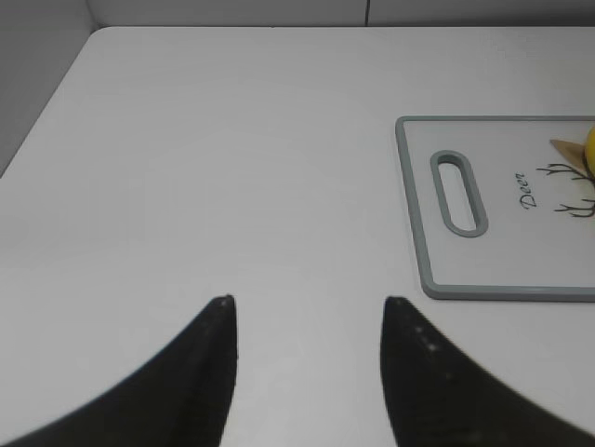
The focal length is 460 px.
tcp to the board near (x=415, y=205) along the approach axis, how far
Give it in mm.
308 mm.
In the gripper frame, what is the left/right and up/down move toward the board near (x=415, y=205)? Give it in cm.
10.5 cm right, then 7.6 cm down.
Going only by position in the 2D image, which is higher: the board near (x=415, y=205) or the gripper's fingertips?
The board near (x=415, y=205).
